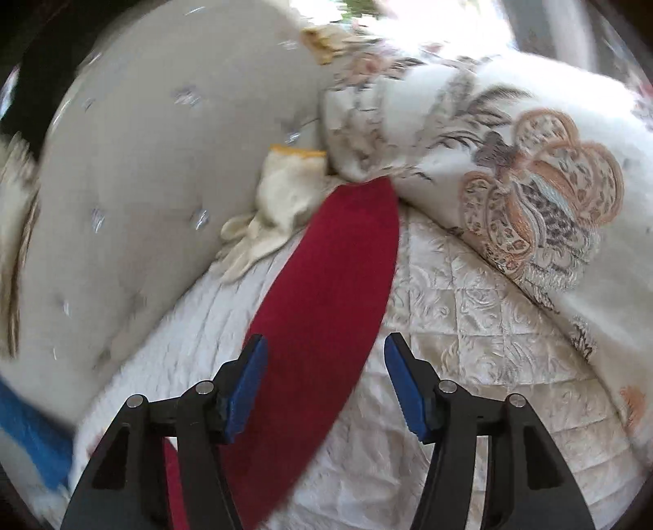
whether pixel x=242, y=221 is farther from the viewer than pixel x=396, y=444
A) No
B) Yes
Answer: B
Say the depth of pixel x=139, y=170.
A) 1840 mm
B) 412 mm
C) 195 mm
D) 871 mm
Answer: C
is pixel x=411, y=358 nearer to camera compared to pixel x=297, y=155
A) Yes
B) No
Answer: A
